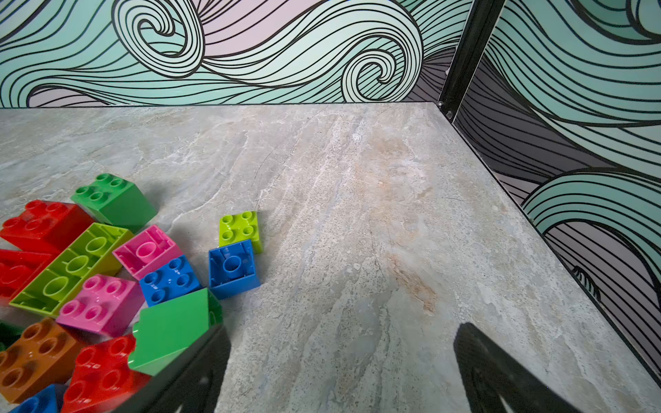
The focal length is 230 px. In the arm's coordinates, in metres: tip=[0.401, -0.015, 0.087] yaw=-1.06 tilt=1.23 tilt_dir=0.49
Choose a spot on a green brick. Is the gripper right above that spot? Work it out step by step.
Green brick: pixel (171, 329)
Where the gripper would land: (328, 377)
Error right in the picture ≈ -0.097 m
Error up in the picture ≈ 0.015 m
Picture right, in the arm's axes = (cos(yaw), sin(yaw)) = (cos(-1.06), sin(-1.06)) = (0.489, -0.872)
Picture up, in the arm's axes = (-sin(yaw), cos(yaw)) = (0.872, 0.489)
Move = error right × picture right + error up × picture up = -0.097 × (0.489, -0.872) + 0.015 × (0.872, 0.489) = (-0.034, 0.092) m
Target = tip + move = (0.401, -0.015) + (-0.034, 0.092) = (0.367, 0.077) m
Length of the move = √((-0.034)² + 0.092²) = 0.098 m
Lined up (within 0.02 m)? 0.098 ≥ 0.02, so no
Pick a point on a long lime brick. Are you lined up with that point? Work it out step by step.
Long lime brick: pixel (71, 265)
Where the gripper would land: (328, 377)
Error right in the picture ≈ -0.198 m
Error up in the picture ≈ 0.058 m
Picture right, in the arm's axes = (cos(yaw), sin(yaw)) = (cos(-1.06), sin(-1.06)) = (0.489, -0.872)
Picture up, in the arm's axes = (-sin(yaw), cos(yaw)) = (0.872, 0.489)
Move = error right × picture right + error up × picture up = -0.198 × (0.489, -0.872) + 0.058 × (0.872, 0.489) = (-0.046, 0.201) m
Target = tip + move = (0.401, -0.015) + (-0.046, 0.201) = (0.355, 0.186) m
Length of the move = √((-0.046)² + 0.201²) = 0.206 m
Lined up (within 0.02 m)? 0.206 ≥ 0.02, so no
